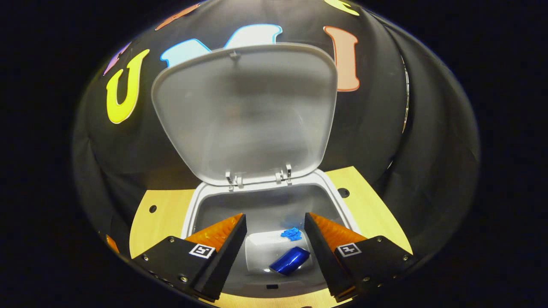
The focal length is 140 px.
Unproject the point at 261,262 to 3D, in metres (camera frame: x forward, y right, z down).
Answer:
(0.259, -0.035, 0.308)

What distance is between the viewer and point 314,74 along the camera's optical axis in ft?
0.32

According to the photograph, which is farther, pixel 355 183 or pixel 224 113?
pixel 355 183

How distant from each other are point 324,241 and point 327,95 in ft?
0.48

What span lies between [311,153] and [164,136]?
436 millimetres

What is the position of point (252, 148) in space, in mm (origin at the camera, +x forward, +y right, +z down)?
(157, -26, -13)

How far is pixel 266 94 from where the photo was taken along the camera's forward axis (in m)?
0.11

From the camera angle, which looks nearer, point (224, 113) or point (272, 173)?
point (224, 113)

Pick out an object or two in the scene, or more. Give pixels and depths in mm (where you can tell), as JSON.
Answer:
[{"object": "crumpled paper", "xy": [291, 233], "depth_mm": 309}, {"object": "garbage bin", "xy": [274, 200], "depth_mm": 225}, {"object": "pop can", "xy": [290, 261]}]

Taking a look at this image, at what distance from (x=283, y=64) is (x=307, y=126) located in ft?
0.25

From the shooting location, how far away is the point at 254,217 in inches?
10.62

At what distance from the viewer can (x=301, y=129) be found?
144mm

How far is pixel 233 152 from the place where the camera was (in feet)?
0.52

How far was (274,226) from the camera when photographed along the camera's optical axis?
1.038 ft

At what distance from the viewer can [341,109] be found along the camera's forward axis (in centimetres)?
40.4

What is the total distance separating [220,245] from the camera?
78 millimetres

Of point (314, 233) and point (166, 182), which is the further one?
point (166, 182)

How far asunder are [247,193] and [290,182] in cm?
6.9
